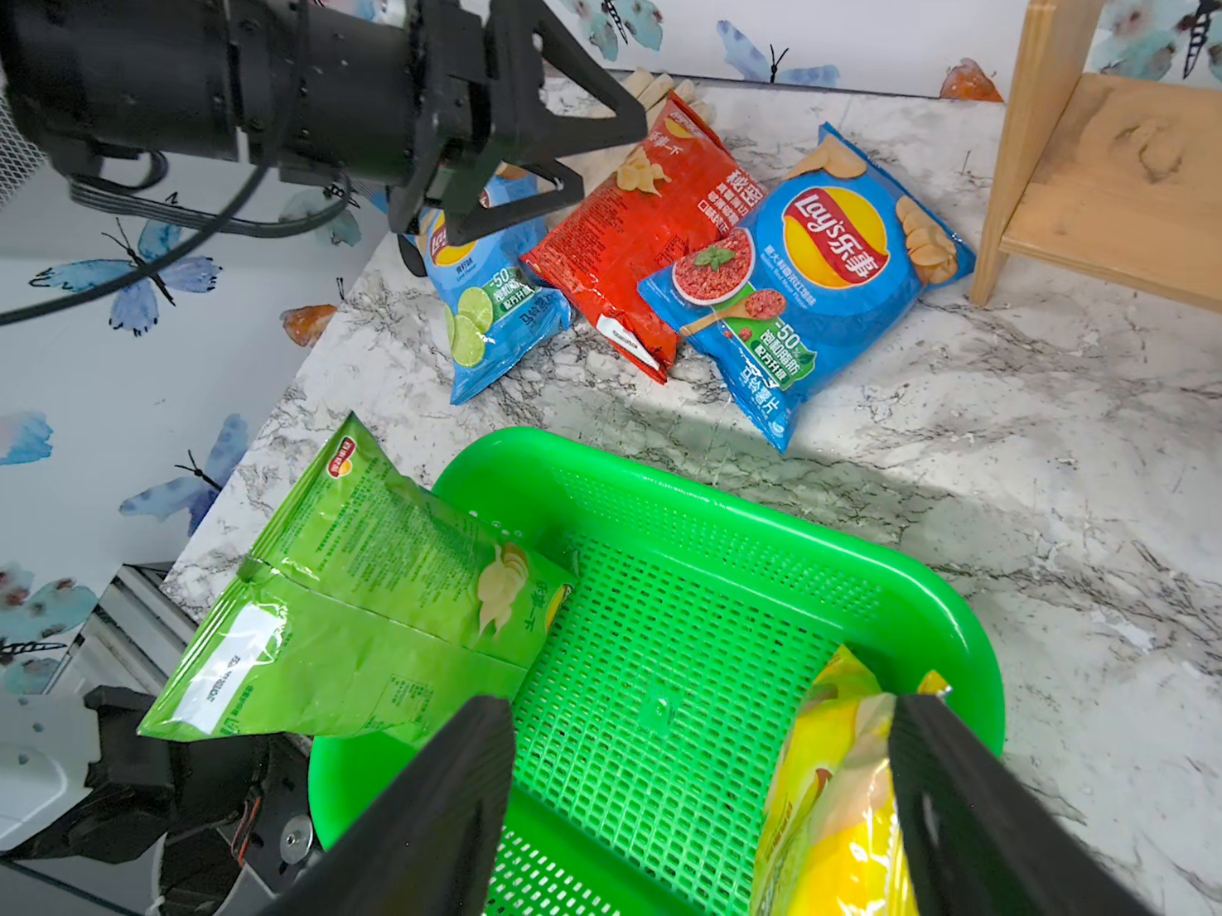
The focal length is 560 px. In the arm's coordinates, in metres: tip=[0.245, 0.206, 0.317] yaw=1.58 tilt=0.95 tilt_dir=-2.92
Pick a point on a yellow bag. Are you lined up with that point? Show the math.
Yellow bag: pixel (828, 862)
Where the gripper would land if it went straight down: (808, 719)
Error right in the picture ≈ 0.011 m
Error up in the picture ≈ -0.037 m
Picture right, in the arm's axes = (cos(yaw), sin(yaw)) = (cos(1.58), sin(1.58)) = (-0.009, 1.000)
Picture up, in the arm's axes = (-sin(yaw), cos(yaw)) = (-1.000, -0.009)
Move = error right × picture right + error up × picture up = 0.011 × (-0.009, 1.000) + (-0.037) × (-1.000, -0.009) = (0.037, 0.011) m
Target = tip + move = (0.245, 0.206) + (0.037, 0.011) = (0.282, 0.217) m
Length of the move = √(0.037² + 0.011²) = 0.039 m
Lined up (within 0.02 m)? 0.039 ≥ 0.02, so no
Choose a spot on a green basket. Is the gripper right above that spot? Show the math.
Green basket: pixel (712, 610)
Where the gripper would land if it went straight down: (808, 719)
Error right in the picture ≈ -0.074 m
Error up in the picture ≈ 0.064 m
Picture right, in the arm's axes = (cos(yaw), sin(yaw)) = (cos(1.58), sin(1.58)) = (-0.009, 1.000)
Picture up, in the arm's axes = (-sin(yaw), cos(yaw)) = (-1.000, -0.009)
Move = error right × picture right + error up × picture up = -0.074 × (-0.009, 1.000) + 0.064 × (-1.000, -0.009) = (-0.063, -0.075) m
Target = tip + move = (0.245, 0.206) + (-0.063, -0.075) = (0.182, 0.131) m
Length of the move = √((-0.063)² + (-0.075)²) = 0.098 m
Lined up (within 0.02 m)? 0.098 ≥ 0.02, so no
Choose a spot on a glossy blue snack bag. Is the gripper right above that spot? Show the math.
Glossy blue snack bag: pixel (789, 296)
Where the gripper would land if it went straight down: (808, 719)
Error right in the picture ≈ 0.005 m (as if seen from straight overhead; perspective puts the point's pixel left of the landing spot)
Error up in the picture ≈ 0.256 m
Picture right, in the arm's axes = (cos(yaw), sin(yaw)) = (cos(1.58), sin(1.58)) = (-0.009, 1.000)
Picture up, in the arm's axes = (-sin(yaw), cos(yaw)) = (-1.000, -0.009)
Move = error right × picture right + error up × picture up = 0.005 × (-0.009, 1.000) + 0.256 × (-1.000, -0.009) = (-0.256, 0.003) m
Target = tip + move = (0.245, 0.206) + (-0.256, 0.003) = (-0.011, 0.209) m
Length of the move = √((-0.256)² + 0.003²) = 0.256 m
Lined up (within 0.02 m)? 0.256 ≥ 0.02, so no
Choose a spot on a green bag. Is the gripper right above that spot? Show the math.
Green bag: pixel (386, 610)
Where the gripper would land if it went straight down: (808, 719)
Error right in the picture ≈ -0.226 m
Error up in the picture ≈ 0.048 m
Picture right, in the arm's axes = (cos(yaw), sin(yaw)) = (cos(1.58), sin(1.58)) = (-0.009, 1.000)
Picture up, in the arm's axes = (-sin(yaw), cos(yaw)) = (-1.000, -0.009)
Move = error right × picture right + error up × picture up = -0.226 × (-0.009, 1.000) + 0.048 × (-1.000, -0.009) = (-0.046, -0.226) m
Target = tip + move = (0.245, 0.206) + (-0.046, -0.226) = (0.199, -0.020) m
Length of the move = √((-0.046)² + (-0.226)²) = 0.231 m
Lined up (within 0.02 m)? 0.231 ≥ 0.02, so no
